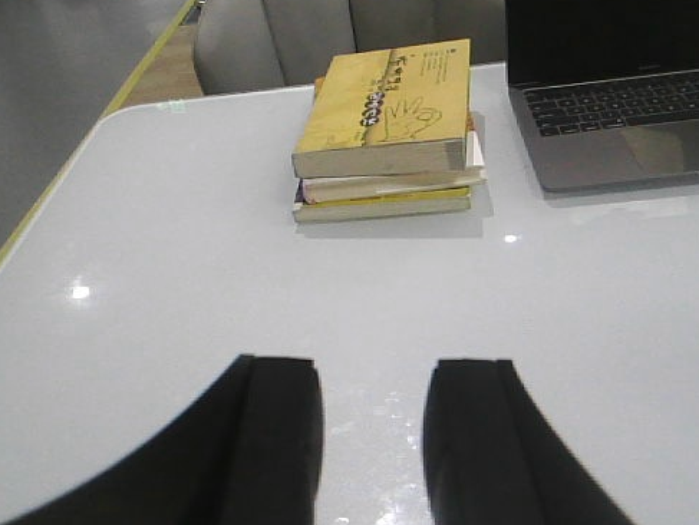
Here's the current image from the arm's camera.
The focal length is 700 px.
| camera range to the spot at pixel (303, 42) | 107 cm |
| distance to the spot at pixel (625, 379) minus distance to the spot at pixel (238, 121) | -37 cm |
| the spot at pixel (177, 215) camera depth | 65 cm |
